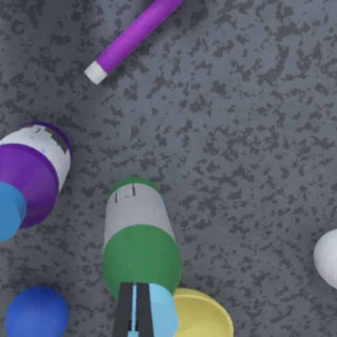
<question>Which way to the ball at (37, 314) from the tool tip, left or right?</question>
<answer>left</answer>
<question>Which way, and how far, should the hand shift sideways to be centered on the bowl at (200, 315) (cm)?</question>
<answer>6.6 right</answer>
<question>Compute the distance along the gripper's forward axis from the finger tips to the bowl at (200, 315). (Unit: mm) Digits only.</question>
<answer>177</answer>
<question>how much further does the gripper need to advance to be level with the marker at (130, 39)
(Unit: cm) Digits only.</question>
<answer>13.2</answer>
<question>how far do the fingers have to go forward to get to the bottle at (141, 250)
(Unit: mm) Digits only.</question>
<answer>53</answer>
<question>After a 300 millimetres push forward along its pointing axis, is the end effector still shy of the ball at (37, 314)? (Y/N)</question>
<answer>N</answer>
